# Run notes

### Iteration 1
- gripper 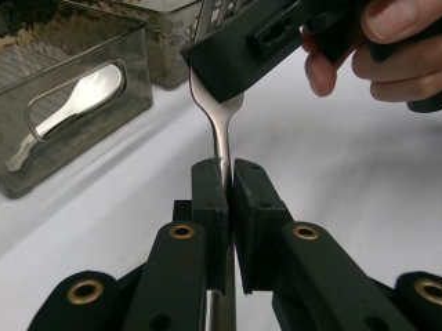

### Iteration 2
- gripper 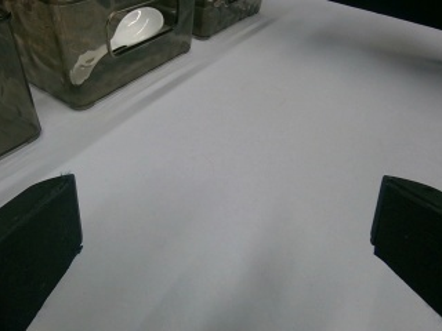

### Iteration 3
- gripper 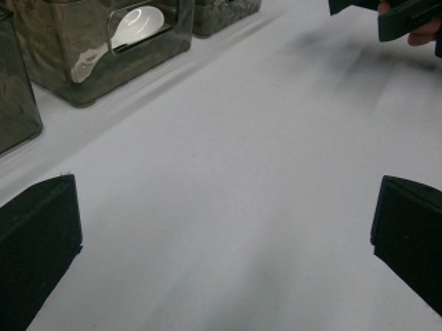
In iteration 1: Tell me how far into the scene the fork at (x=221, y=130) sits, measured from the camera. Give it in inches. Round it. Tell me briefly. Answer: 4 inches from the camera.
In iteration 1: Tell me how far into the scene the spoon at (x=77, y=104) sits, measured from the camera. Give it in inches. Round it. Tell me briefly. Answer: That's 8 inches.
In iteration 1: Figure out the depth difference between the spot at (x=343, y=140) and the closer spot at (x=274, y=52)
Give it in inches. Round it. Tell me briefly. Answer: About 6 inches.
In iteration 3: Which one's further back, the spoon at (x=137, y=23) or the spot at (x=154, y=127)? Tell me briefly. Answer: Farther: the spoon at (x=137, y=23)
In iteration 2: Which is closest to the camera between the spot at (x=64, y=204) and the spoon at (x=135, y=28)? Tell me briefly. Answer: the spot at (x=64, y=204)
